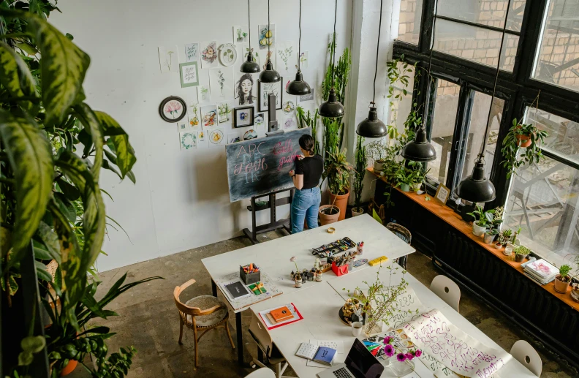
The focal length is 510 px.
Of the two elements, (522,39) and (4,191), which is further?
(522,39)

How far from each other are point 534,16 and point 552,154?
1.39 m

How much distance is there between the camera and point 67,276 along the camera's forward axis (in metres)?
1.12

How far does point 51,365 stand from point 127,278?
170 inches

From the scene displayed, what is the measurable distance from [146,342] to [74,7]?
3.58 m

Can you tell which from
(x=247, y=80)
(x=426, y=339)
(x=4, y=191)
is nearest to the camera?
(x=4, y=191)

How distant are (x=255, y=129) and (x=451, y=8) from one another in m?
2.85

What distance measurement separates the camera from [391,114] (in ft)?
24.5

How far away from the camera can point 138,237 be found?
658cm

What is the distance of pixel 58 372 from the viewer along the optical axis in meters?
2.02

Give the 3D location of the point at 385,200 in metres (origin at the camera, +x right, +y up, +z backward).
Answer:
(1.42, -0.17, -7.57)

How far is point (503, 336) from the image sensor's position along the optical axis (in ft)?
18.2

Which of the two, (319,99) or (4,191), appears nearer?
(4,191)

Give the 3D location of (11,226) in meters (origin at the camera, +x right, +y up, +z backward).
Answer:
(-0.67, -0.09, -1.23)

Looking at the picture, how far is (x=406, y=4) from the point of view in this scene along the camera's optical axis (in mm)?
6836

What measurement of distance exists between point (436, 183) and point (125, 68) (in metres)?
4.23

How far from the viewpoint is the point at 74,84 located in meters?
0.90

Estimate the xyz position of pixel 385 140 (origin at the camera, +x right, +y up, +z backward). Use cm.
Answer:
(144, 73, -767)

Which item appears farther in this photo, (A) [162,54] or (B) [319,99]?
(B) [319,99]

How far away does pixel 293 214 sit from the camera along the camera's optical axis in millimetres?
6668

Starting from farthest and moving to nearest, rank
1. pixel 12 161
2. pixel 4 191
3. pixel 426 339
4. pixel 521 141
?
pixel 521 141, pixel 426 339, pixel 4 191, pixel 12 161

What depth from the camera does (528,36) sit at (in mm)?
5207

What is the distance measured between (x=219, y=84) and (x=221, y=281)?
2592mm
